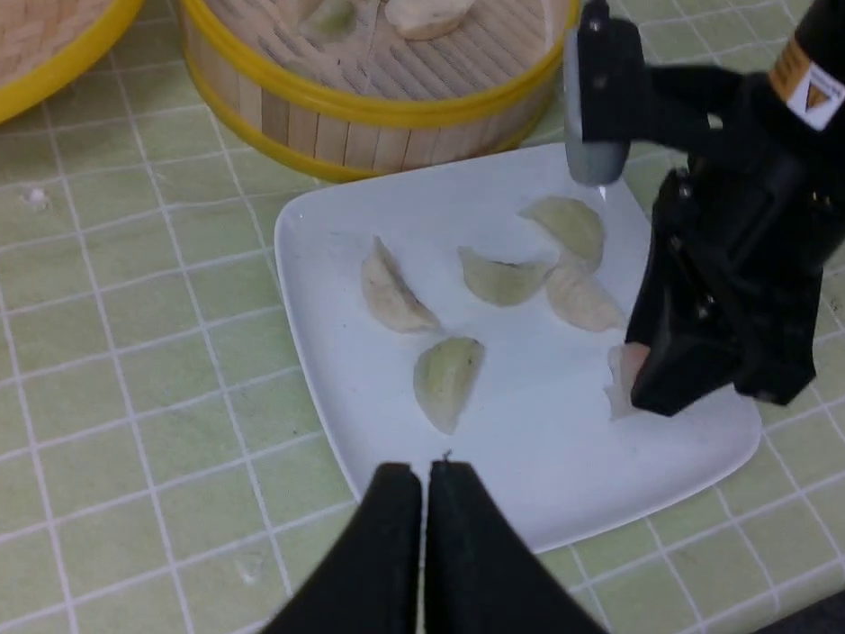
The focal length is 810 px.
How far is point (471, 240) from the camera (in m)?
0.494
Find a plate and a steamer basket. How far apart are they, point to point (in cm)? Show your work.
Plate: pixel (334, 284), depth ≈ 46.9 cm
Steamer basket: pixel (369, 102), depth ≈ 45.5 cm
Offset across the image ≈ 10.3 cm
Depth offset = 46.9 - 45.5 = 1.4 cm
Distance = sqrt(offset across the image^2 + depth offset^2) = sqrt(10.3^2 + 1.4^2) = 10.4 cm
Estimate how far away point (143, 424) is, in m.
0.418
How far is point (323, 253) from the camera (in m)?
0.474
